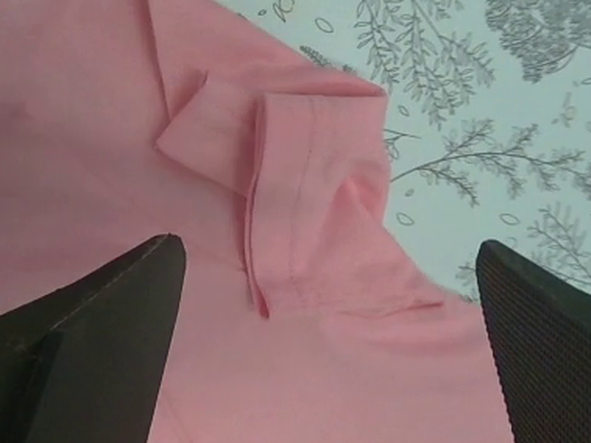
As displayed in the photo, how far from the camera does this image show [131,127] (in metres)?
0.20

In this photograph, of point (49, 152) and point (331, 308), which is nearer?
point (49, 152)

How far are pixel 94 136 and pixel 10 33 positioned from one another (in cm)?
3.9

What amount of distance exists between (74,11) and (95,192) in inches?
2.28

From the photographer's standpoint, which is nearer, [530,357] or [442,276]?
[530,357]

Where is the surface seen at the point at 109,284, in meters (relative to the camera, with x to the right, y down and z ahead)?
(-0.033, 0.011, 0.112)

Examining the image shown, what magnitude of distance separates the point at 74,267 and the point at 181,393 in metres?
0.06

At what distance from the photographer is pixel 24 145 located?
0.19 m

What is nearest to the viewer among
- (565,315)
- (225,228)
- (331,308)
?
(565,315)

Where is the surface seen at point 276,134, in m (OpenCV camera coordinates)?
(-0.006, -0.029, 0.204)

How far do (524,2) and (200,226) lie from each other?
0.17 metres

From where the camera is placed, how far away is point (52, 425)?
0.287 ft

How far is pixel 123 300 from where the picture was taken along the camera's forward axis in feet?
0.37

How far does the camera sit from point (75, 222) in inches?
8.05

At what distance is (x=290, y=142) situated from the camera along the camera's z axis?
8.18 inches

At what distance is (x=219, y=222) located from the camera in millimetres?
222

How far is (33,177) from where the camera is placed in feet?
0.65

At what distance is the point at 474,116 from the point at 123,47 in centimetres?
14.5

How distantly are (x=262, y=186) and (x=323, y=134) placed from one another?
0.03m

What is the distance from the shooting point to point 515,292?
0.12m

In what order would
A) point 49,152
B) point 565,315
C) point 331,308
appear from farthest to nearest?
point 331,308 > point 49,152 > point 565,315

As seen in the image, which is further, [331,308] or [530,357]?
[331,308]

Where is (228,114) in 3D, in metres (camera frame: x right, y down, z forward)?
(-0.022, -0.036, 0.206)
